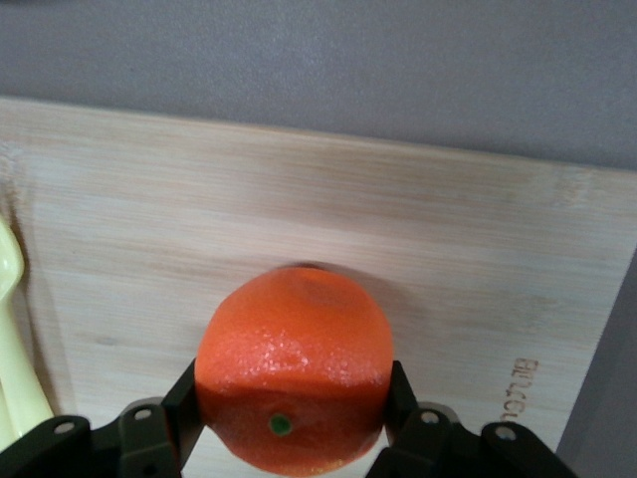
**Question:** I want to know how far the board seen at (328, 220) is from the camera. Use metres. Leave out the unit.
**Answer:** 0.159

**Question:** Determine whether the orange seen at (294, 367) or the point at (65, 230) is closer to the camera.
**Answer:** orange seen at (294, 367)

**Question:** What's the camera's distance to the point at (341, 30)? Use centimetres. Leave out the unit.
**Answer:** 14.9

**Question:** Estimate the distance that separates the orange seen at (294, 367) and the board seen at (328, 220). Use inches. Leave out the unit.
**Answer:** 2.5

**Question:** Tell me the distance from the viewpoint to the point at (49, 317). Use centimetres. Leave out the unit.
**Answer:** 18.4

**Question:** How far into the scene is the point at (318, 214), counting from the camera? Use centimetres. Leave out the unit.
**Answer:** 15.9

